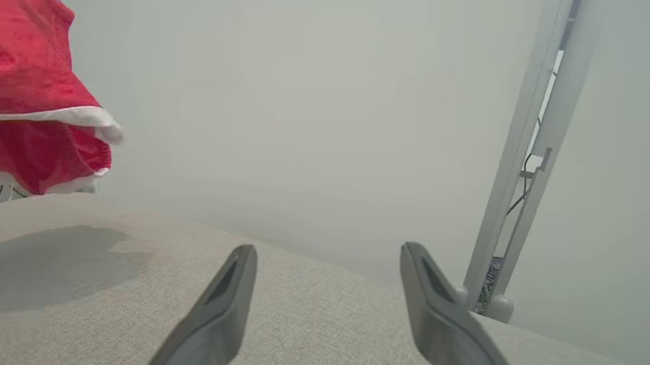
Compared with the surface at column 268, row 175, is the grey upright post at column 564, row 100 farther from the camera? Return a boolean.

false

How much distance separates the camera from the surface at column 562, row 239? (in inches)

21.7 in

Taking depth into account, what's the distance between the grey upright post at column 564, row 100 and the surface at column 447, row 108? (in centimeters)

15.8 cm

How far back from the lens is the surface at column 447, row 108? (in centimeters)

57.3 cm

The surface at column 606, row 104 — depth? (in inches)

19.5 in

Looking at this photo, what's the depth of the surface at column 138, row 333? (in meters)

0.252 m

